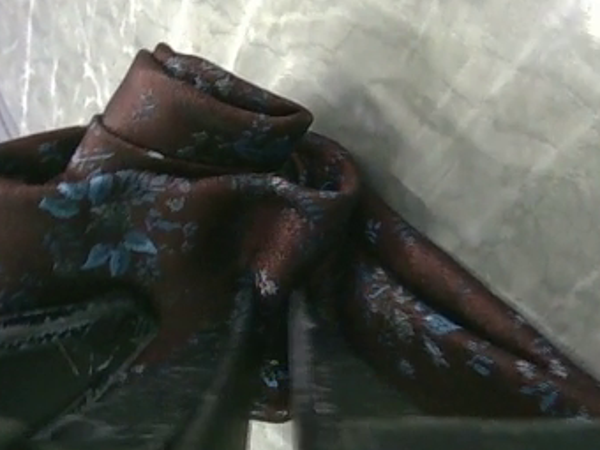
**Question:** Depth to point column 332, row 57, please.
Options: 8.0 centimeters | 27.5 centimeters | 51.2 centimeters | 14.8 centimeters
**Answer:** 14.8 centimeters

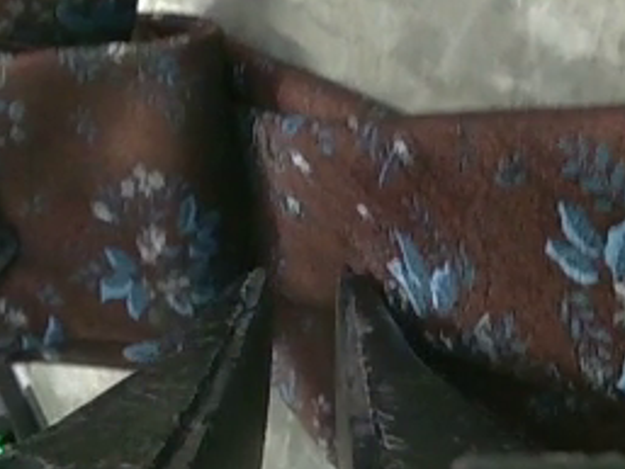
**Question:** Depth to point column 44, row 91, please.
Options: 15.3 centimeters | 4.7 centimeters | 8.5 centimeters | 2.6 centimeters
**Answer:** 15.3 centimeters

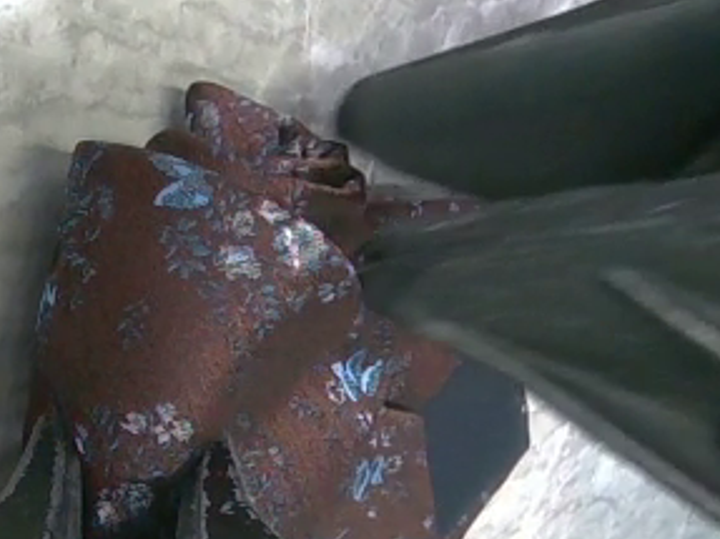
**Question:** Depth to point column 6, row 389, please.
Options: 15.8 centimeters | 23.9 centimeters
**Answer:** 15.8 centimeters

